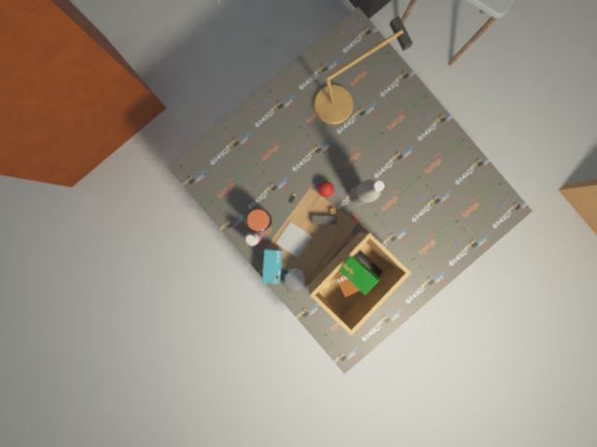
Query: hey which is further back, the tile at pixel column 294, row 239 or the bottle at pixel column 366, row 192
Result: the tile
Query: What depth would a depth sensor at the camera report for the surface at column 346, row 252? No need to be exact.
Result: 1.1 m
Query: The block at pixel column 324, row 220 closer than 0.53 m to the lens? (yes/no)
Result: no
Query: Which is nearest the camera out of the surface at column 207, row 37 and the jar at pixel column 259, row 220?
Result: the jar at pixel column 259, row 220
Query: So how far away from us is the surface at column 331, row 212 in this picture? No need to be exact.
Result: 1.2 m
